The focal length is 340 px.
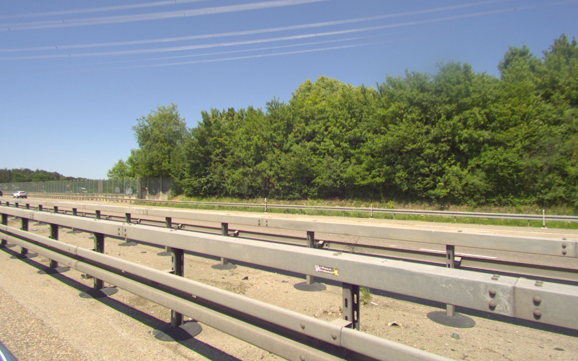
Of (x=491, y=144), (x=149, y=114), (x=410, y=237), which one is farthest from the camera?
(x=149, y=114)

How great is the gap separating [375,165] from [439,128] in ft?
19.3

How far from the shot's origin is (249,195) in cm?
3869

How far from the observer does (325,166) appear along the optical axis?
3383 centimetres

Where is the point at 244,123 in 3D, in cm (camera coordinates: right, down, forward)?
(-581, -707, 4375)

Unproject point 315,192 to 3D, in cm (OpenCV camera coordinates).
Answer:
(257, 113, 3466)

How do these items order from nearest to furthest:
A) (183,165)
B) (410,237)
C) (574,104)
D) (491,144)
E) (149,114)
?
(410,237)
(491,144)
(574,104)
(183,165)
(149,114)

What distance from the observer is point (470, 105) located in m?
29.1

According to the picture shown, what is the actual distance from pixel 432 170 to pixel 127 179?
163ft

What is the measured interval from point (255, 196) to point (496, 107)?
946 inches

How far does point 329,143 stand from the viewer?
112 feet

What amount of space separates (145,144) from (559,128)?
45.9 meters

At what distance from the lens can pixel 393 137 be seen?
3031cm

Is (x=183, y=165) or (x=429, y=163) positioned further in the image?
(x=183, y=165)

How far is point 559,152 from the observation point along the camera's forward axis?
25282 millimetres

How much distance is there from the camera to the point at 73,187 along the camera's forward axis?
64245 mm

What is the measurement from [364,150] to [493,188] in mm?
10750

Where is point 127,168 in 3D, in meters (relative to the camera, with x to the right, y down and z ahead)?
(-29.30, -2.15, 60.45)

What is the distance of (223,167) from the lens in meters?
43.8

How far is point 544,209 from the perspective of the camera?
2488 cm

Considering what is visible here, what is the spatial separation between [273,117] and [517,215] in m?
25.4

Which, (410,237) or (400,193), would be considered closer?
(410,237)

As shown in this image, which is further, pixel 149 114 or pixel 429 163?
pixel 149 114
